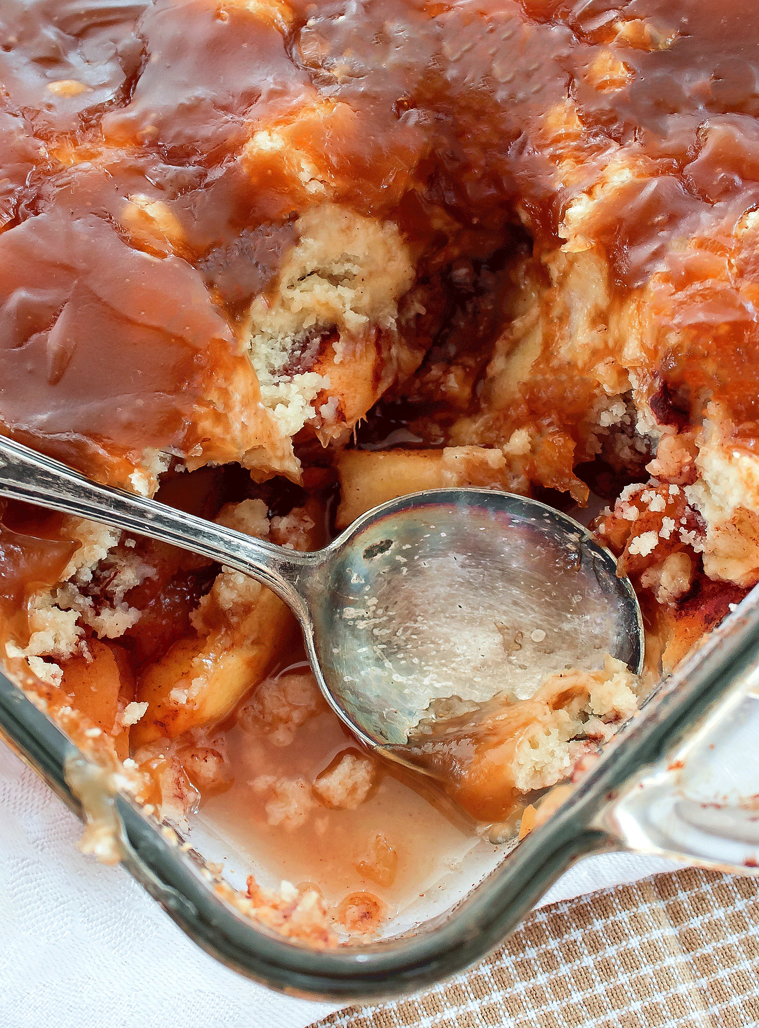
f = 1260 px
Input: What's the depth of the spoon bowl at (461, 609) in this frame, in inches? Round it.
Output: 9
